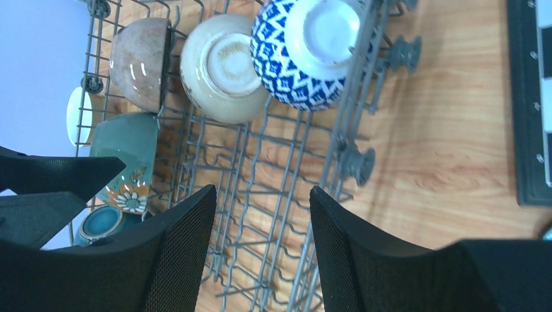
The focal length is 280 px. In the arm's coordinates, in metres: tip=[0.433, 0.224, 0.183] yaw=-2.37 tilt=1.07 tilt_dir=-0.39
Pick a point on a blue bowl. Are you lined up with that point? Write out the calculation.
Blue bowl: pixel (296, 55)
Going straight down, the gripper lands at: (363, 182)
Offset right in the picture: about -0.016 m
Offset up in the picture: about 0.099 m
Picture right, in the arm's axes = (cos(yaw), sin(yaw)) = (cos(-2.37), sin(-2.37)) = (-0.717, -0.697)
Picture up, in the arm's axes = (-sin(yaw), cos(yaw)) = (0.697, -0.717)
Move = offset right * picture right + offset up * picture up = -0.016 * (-0.717, -0.697) + 0.099 * (0.697, -0.717) = (0.080, -0.060) m
New position = tip + move = (0.433, 0.224) + (0.080, -0.060) = (0.513, 0.164) m
Distance to move = sqrt(0.080^2 + (-0.060)^2) = 0.100 m
Lined up (within 0.02 m)? 0.100 >= 0.02, so no
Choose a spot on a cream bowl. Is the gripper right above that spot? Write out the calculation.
Cream bowl: pixel (224, 68)
Going straight down, the gripper lands at: (363, 182)
Offset right in the picture: about -0.092 m
Offset up in the picture: about 0.106 m
Picture right, in the arm's axes = (cos(yaw), sin(yaw)) = (cos(-2.37), sin(-2.37)) = (-0.717, -0.697)
Picture up, in the arm's axes = (-sin(yaw), cos(yaw)) = (0.697, -0.717)
Move = offset right * picture right + offset up * picture up = -0.092 * (-0.717, -0.697) + 0.106 * (0.697, -0.717) = (0.140, -0.012) m
New position = tip + move = (0.433, 0.224) + (0.140, -0.012) = (0.573, 0.212) m
Distance to move = sqrt(0.140^2 + (-0.012)^2) = 0.141 m
Lined up (within 0.02 m)? 0.141 >= 0.02, so no
